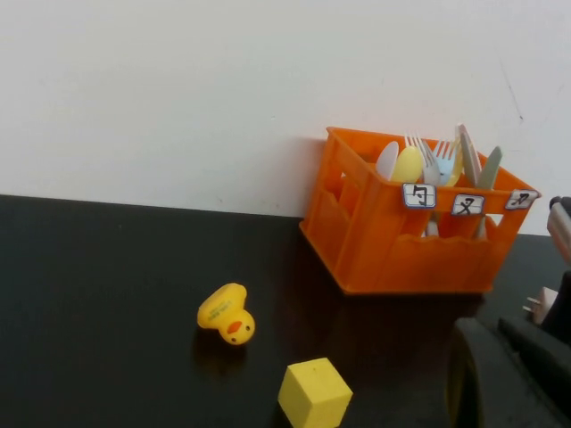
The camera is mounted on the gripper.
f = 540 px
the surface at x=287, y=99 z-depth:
61 centimetres
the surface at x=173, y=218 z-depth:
62 centimetres
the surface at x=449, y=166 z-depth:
60 centimetres
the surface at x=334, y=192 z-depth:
62 centimetres
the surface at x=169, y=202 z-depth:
64 centimetres
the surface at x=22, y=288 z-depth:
46 centimetres
